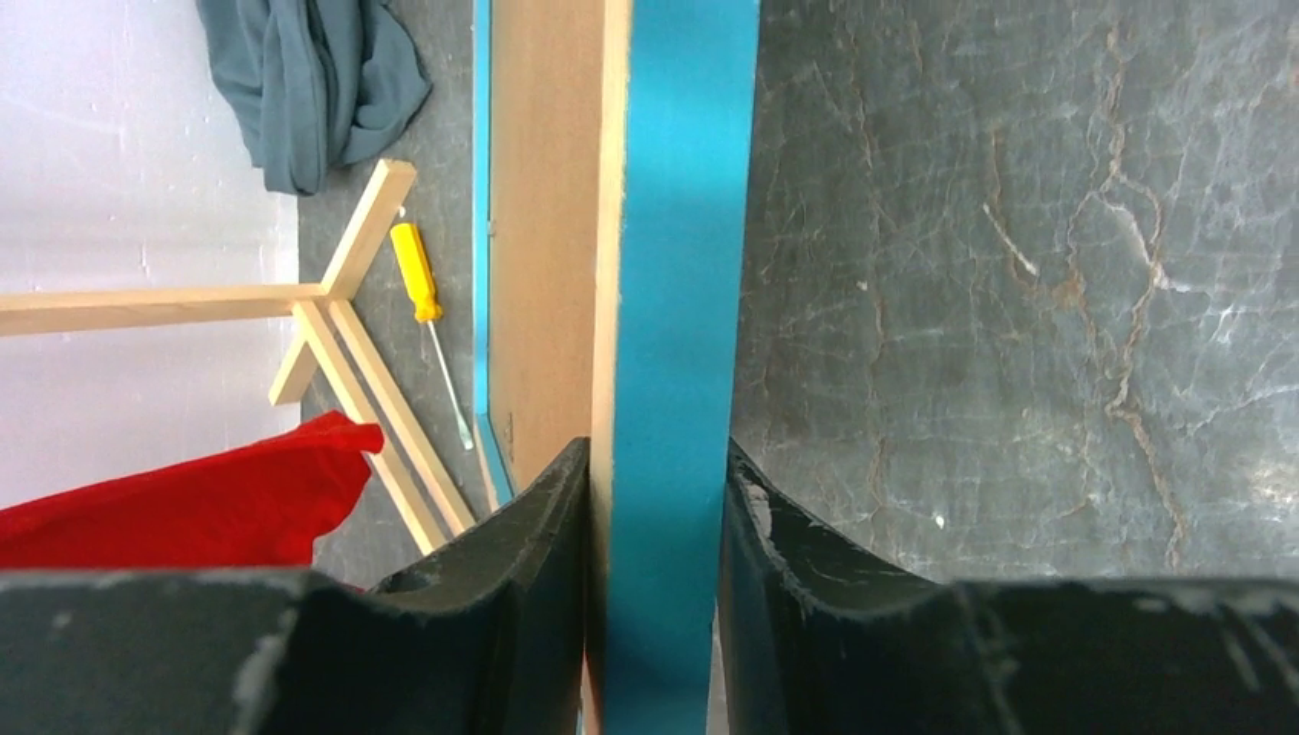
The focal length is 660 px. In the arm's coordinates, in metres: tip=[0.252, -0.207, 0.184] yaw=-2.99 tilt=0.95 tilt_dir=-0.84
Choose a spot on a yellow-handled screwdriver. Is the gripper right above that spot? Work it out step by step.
Yellow-handled screwdriver: at (412, 261)
Going straight down, the gripper lands at: (897, 369)
Gap right in the picture: about -0.318 m
Gap up in the picture: about 0.053 m
Picture right, in the arm's axes = (cos(yaw), sin(yaw)) = (cos(-2.99), sin(-2.99)) = (-0.989, -0.151)
Picture up, in the arm's axes = (-sin(yaw), cos(yaw)) = (0.151, -0.989)
Move = gap right * picture right + gap up * picture up = -0.318 * (-0.989, -0.151) + 0.053 * (0.151, -0.989) = (0.323, -0.004) m
Goal = tip + move = (0.252, -0.207) + (0.323, -0.004) = (0.575, -0.211) m
Length of the move = sqrt(0.323^2 + (-0.004)^2) = 0.323 m
Lined up (within 0.02 m)? 0.323 >= 0.02, so no
